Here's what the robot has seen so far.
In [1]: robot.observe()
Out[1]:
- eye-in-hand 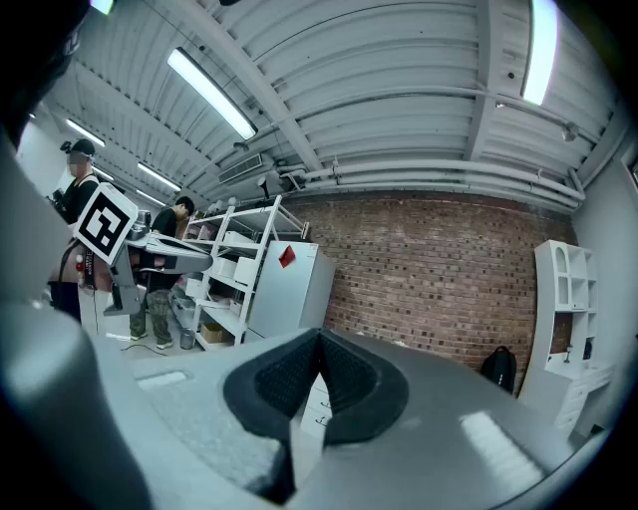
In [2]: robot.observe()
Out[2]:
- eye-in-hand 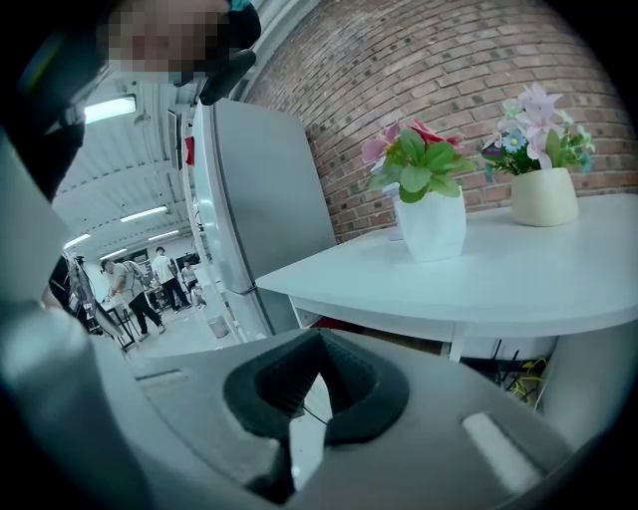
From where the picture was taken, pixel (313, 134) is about 2.5 ft away.
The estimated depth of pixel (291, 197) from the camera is 2.1 ft.
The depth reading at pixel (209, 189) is 1.4 ft.
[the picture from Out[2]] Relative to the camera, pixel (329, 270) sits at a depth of 0.8 ft.
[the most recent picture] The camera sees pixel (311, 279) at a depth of 0.7 ft.
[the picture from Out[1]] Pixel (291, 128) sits 4.5 ft from the camera.
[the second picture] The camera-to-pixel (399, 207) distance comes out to 0.4 ft.
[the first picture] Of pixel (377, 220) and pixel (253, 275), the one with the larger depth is pixel (377, 220).
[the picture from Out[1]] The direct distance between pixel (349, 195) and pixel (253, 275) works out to 5.1 ft.
